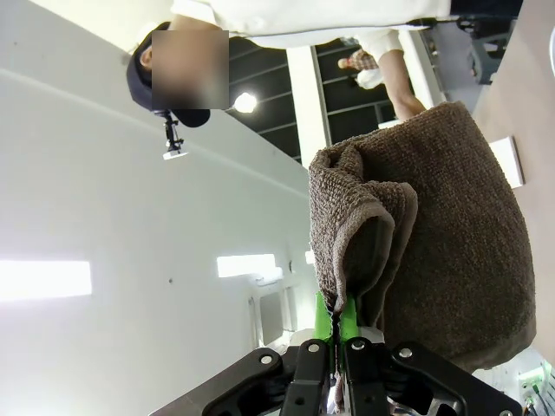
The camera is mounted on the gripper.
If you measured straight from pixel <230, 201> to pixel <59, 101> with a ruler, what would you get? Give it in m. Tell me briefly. Around 1.8 m, point to point.
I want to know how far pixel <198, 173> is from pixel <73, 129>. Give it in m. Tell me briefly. That's roughly 1.2 m.
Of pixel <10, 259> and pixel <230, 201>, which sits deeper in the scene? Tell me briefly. That would be pixel <230, 201>.
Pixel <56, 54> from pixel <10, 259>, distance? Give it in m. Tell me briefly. Around 1.2 m, point to point.
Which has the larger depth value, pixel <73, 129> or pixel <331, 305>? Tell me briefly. Pixel <73, 129>.
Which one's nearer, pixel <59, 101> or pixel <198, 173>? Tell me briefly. That's pixel <59, 101>.
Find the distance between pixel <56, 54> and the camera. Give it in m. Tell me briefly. Its depth is about 1.4 m.
